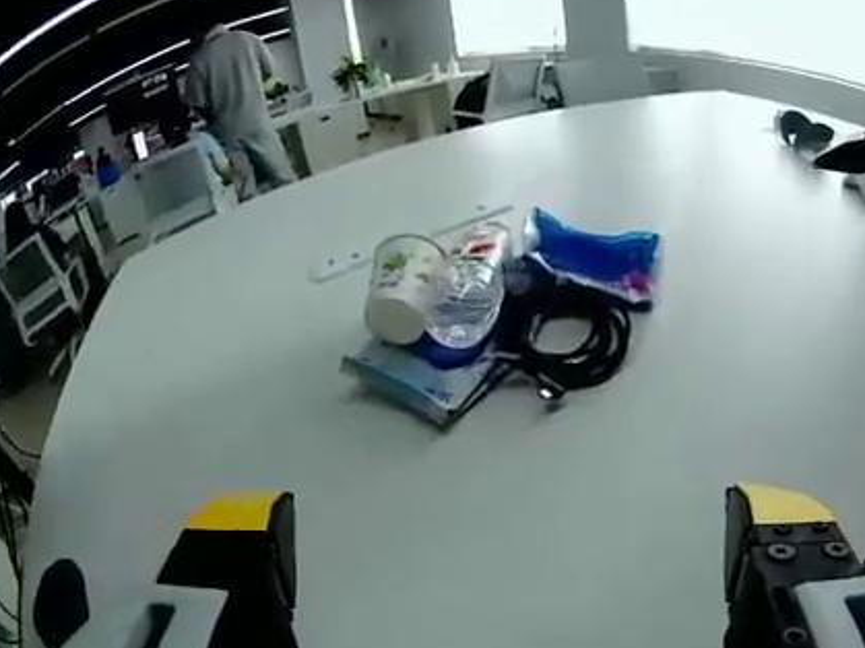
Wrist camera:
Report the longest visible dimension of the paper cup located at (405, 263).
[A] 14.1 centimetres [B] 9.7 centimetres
[B]
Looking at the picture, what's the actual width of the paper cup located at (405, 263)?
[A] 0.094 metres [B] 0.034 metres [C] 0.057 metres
[C]
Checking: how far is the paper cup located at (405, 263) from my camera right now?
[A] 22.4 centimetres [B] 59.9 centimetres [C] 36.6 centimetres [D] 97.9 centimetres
[C]
